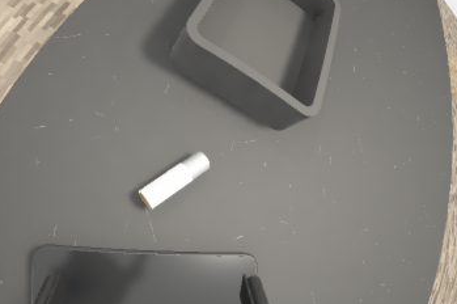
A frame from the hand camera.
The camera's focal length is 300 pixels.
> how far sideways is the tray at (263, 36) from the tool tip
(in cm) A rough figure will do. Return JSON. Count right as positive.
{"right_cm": 9}
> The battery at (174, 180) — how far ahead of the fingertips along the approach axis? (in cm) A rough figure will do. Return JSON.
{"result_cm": 10}
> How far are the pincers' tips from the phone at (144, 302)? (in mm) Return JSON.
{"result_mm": 90}
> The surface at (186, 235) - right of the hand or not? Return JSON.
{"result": true}
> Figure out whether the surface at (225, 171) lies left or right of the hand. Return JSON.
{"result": "right"}
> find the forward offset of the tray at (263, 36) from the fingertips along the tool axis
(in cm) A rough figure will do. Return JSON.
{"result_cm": 20}
